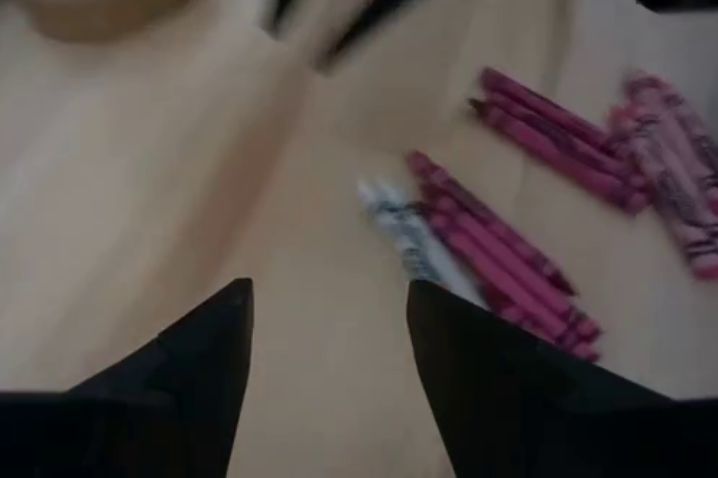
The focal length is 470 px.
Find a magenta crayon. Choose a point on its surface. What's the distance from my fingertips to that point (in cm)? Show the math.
Where the fingertips would meet: pixel (335, 304), depth ≈ 11.0 cm
Magenta crayon: pixel (617, 194), depth ≈ 20.2 cm
Ahead = object depth − fingertip depth = 20.2 − 11.0 = 9.2 cm
Right of the fingertips ≈ 13.2 cm
Down from the fingertips ≈ -3.1 cm
Total distance = √(ahead² + right² + down²) = √(9.2² + 13.2² + (-3.1)²) = 16.4 cm
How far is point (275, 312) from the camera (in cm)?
19.6
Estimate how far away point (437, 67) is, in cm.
26.2
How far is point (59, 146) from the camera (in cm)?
26.0
